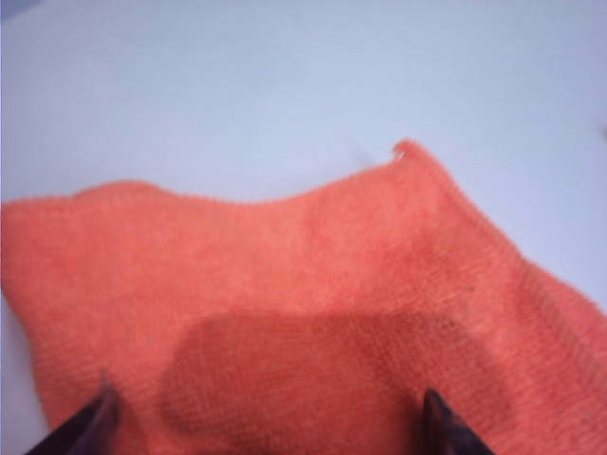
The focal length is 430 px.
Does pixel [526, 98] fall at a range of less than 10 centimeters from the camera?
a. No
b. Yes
a.
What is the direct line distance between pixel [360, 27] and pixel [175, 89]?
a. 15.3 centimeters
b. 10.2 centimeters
b.
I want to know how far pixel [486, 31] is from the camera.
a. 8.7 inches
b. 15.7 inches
a.
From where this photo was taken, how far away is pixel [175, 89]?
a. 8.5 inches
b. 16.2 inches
a.
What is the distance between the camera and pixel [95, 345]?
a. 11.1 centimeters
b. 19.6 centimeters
a.
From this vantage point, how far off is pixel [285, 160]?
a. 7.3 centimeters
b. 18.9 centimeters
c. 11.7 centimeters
b.
